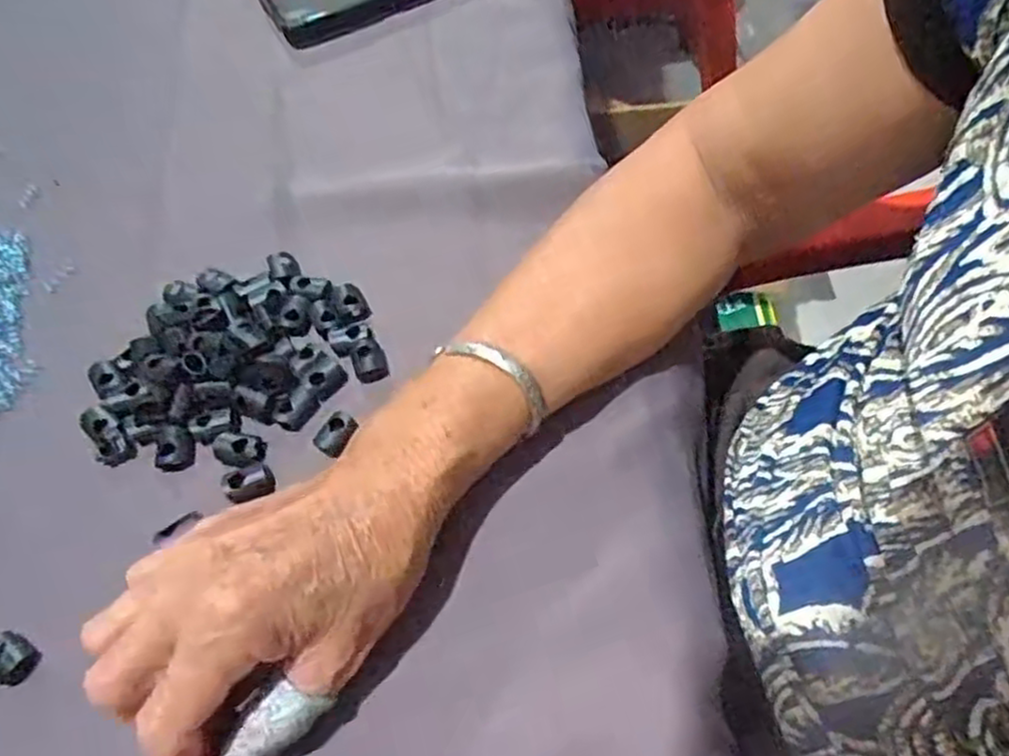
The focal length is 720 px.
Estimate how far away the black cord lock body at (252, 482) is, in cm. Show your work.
Endpoints: (224, 492), (274, 475)
Real size ≈ 2.4 cm
Size in pixels = √((274 - 224)² + (492 - 475)²) = 53 px
Depth = focal length · real size / size in pixels = 720 · 2.4 / 53 = 32.6 cm
